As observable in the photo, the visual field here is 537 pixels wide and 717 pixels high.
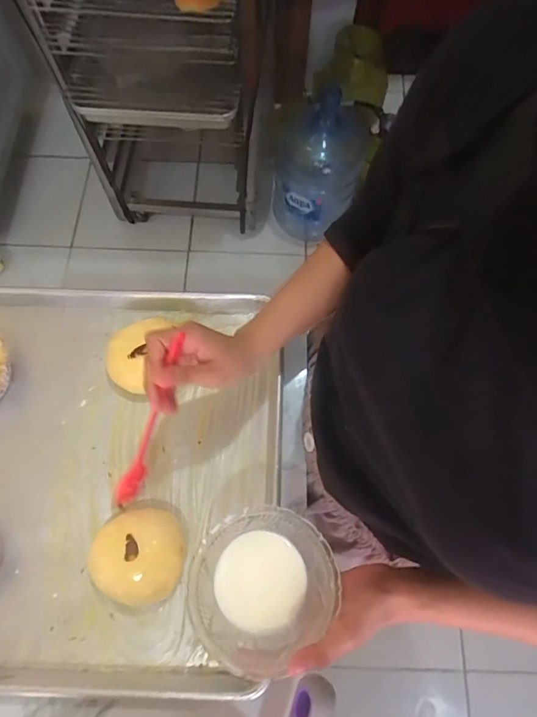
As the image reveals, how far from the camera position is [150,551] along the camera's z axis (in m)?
0.44

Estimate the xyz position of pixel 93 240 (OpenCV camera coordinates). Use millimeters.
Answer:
(-588, -394, 1504)

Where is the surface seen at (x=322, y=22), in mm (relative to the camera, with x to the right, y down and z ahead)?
(161, -1001, 1337)

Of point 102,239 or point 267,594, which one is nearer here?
point 267,594

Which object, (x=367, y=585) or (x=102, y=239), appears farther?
(x=102, y=239)

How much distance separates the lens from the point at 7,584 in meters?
0.45

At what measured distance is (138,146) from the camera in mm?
1295

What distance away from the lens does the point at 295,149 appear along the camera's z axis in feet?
4.06

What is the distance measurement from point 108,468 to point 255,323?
227 mm

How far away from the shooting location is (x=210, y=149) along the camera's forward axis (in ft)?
4.31

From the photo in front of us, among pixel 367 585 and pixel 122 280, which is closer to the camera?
pixel 367 585

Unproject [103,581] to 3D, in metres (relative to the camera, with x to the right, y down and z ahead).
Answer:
(-0.155, 0.209, 0.421)

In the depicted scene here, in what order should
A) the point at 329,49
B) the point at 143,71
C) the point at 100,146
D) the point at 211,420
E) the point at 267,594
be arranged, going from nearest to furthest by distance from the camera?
the point at 267,594, the point at 211,420, the point at 143,71, the point at 100,146, the point at 329,49

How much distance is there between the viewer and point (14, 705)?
16.12 inches

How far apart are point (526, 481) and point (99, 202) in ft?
5.04

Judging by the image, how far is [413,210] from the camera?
0.894 feet

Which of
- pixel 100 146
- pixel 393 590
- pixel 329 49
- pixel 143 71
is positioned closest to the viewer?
pixel 393 590

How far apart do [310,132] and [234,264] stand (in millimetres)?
450

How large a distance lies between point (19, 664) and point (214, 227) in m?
1.31

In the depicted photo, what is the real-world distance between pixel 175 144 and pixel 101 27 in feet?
1.33

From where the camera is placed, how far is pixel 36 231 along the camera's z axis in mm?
1580

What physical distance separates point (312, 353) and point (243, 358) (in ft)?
0.43

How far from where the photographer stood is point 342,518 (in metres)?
0.45
